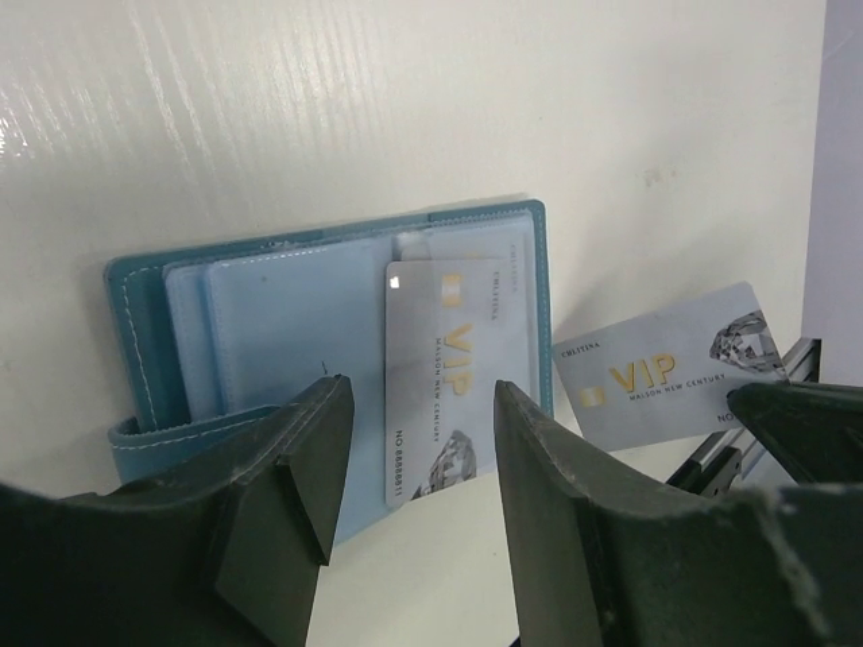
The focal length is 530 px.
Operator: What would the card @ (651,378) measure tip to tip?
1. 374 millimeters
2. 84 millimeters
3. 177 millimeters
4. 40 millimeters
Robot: 2.
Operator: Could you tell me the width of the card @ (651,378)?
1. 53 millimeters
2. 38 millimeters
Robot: 1.
